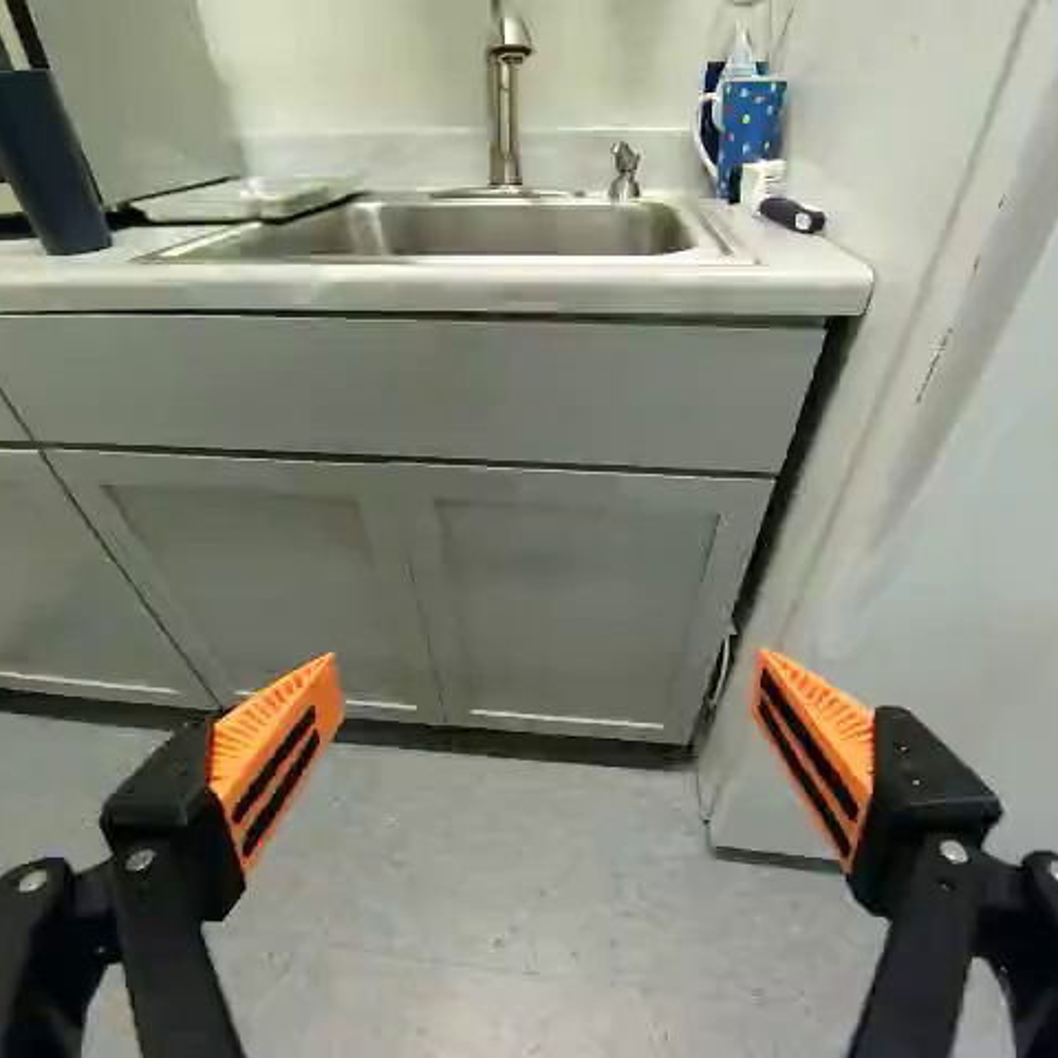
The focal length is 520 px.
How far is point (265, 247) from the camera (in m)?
0.65
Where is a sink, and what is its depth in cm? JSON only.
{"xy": [477, 228], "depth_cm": 83.8}
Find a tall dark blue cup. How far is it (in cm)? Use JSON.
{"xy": [40, 162], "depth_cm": 51.1}
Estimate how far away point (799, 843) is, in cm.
77.4
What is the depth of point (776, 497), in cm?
63.0
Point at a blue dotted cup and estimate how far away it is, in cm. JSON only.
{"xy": [752, 135], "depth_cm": 71.6}
